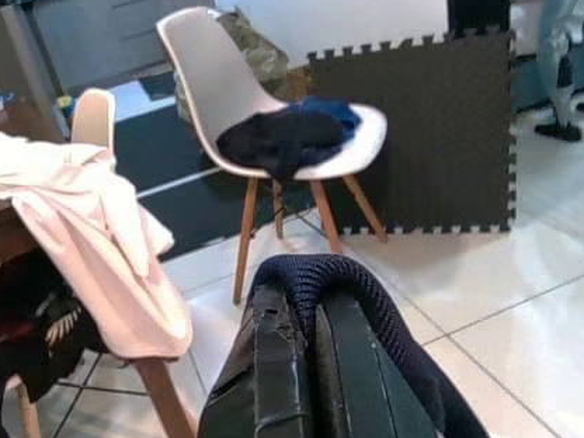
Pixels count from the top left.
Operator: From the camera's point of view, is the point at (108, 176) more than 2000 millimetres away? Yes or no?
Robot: No
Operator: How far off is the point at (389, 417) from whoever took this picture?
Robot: 6.9 centimetres or so.
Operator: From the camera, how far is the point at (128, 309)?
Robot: Close to 77.1 centimetres.
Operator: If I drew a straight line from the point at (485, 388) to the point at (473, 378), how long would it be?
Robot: Close to 2.9 centimetres.
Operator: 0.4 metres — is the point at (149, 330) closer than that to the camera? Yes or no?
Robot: No
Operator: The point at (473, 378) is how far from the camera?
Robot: About 111.9 centimetres from the camera.
